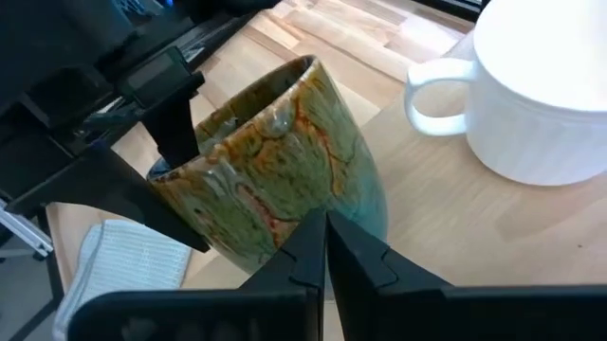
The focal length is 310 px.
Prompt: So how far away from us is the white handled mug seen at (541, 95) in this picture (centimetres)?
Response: 12.6

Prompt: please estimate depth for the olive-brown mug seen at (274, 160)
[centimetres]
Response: 9.8

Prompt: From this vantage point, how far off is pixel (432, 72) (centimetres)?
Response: 16.1

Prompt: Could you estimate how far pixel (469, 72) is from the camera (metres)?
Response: 0.155

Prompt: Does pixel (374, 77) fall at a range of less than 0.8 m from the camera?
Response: Yes.

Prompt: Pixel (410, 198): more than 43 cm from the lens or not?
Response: No.

